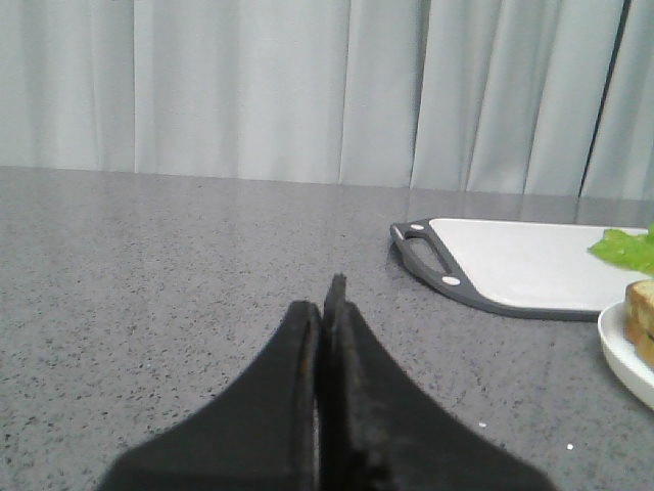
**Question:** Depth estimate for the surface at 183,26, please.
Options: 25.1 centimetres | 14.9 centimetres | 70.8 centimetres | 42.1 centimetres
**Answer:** 70.8 centimetres

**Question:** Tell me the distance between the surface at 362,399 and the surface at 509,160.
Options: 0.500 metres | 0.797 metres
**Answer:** 0.797 metres

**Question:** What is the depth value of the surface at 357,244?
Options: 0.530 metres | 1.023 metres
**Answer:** 0.530 metres

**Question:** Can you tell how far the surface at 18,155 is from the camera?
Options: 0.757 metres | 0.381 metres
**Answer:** 0.757 metres

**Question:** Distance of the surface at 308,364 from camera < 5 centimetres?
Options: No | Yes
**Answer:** No

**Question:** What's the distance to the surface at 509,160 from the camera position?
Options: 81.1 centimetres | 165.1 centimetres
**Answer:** 81.1 centimetres

